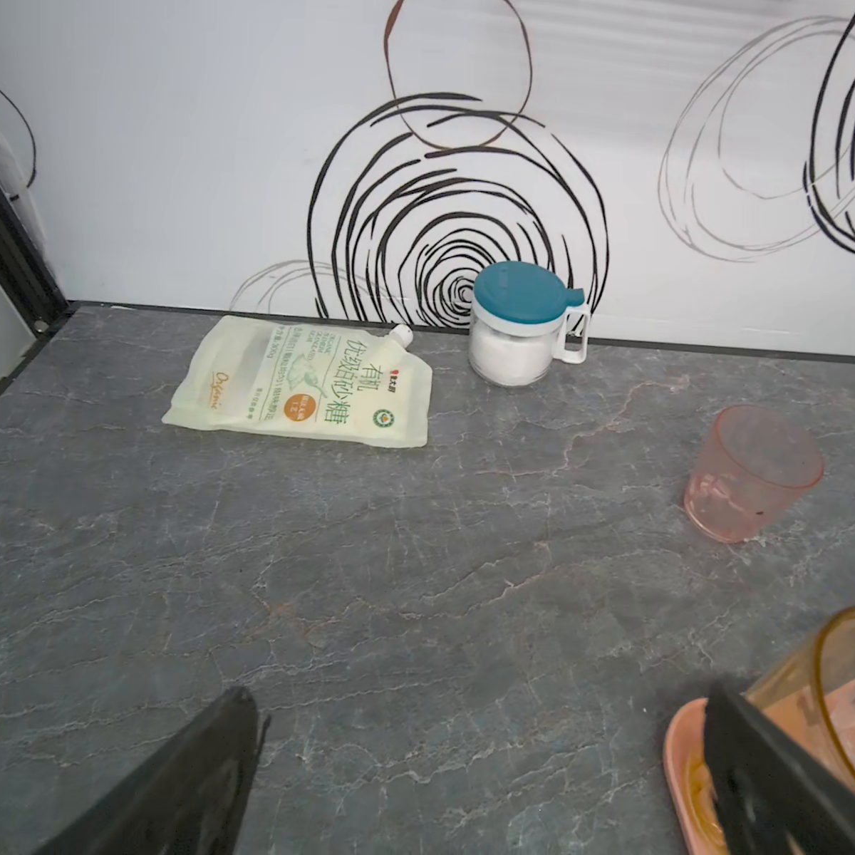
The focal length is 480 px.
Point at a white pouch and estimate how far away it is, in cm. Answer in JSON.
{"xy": [275, 378], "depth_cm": 41.5}
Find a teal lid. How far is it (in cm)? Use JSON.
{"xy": [517, 289], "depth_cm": 42.0}
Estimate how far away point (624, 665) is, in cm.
30.3
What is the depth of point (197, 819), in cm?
7.5
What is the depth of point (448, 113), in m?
0.421
